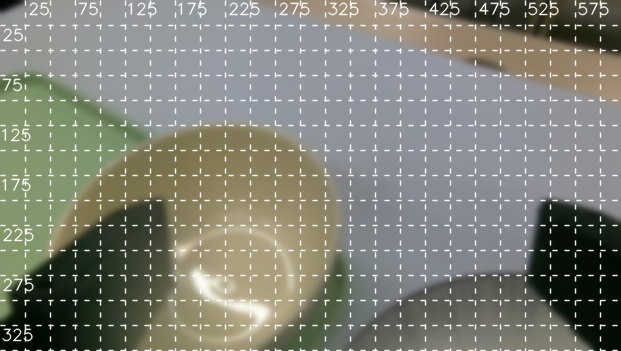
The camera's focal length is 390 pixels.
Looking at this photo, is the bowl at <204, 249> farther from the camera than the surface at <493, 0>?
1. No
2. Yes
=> 1
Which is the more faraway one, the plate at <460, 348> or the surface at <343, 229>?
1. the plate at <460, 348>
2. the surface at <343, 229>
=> 2
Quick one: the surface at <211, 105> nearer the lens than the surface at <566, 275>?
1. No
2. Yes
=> 1
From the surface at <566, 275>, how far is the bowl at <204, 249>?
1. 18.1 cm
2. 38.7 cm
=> 1
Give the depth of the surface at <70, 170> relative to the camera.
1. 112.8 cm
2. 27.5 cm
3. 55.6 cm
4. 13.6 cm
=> 2
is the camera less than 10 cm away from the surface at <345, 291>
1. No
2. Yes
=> 1
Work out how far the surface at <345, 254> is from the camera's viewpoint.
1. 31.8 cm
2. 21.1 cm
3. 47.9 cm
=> 2
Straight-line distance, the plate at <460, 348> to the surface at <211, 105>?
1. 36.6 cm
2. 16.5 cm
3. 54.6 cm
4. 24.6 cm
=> 4
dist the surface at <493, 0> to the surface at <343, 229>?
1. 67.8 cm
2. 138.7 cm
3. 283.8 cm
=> 2
